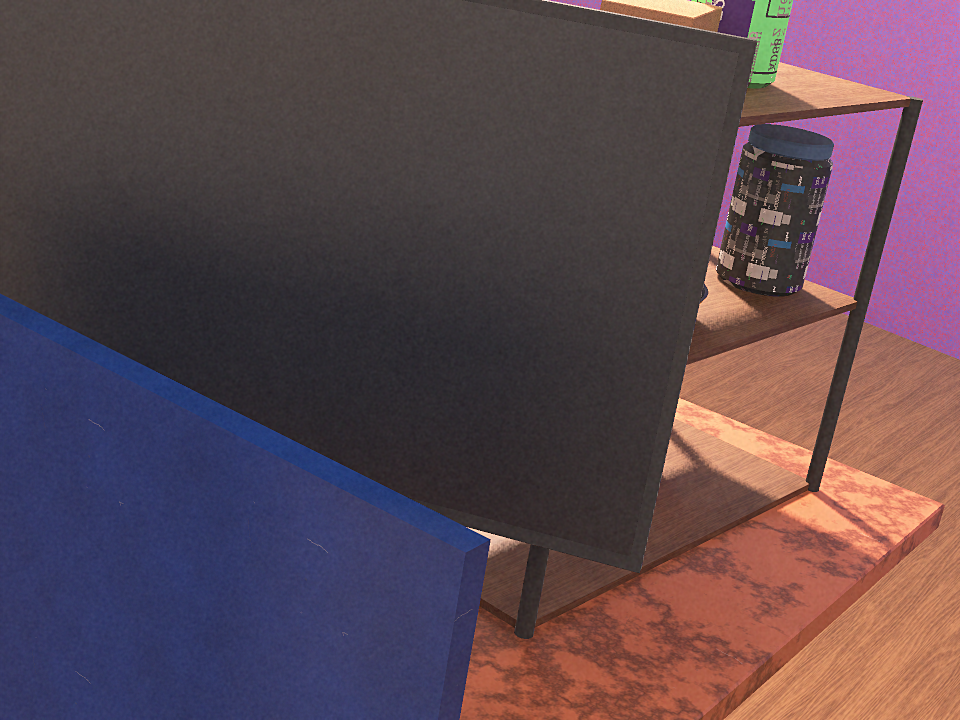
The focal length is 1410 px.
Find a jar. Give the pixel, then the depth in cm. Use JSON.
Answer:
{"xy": [775, 210], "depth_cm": 132.2}

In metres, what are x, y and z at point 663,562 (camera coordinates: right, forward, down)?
(0.165, 1.272, 0.182)

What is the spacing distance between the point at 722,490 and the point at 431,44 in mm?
660

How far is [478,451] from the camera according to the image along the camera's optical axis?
100.2 centimetres

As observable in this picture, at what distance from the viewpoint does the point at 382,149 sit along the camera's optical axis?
0.948 meters

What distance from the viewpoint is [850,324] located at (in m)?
1.395

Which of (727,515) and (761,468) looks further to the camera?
(761,468)

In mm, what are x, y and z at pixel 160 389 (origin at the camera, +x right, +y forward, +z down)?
(-176, 777, 16)

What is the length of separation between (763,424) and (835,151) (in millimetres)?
1286

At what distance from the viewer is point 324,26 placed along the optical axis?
3.053 feet

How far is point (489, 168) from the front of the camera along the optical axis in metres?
0.932

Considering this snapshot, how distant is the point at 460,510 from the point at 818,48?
379.3 centimetres

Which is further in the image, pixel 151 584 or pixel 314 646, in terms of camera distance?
pixel 151 584

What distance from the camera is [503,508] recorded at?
101.1 cm

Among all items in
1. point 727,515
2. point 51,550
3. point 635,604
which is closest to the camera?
point 51,550

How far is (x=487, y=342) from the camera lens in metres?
0.973

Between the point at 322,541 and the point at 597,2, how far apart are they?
4.592m

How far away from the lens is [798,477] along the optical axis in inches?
57.89
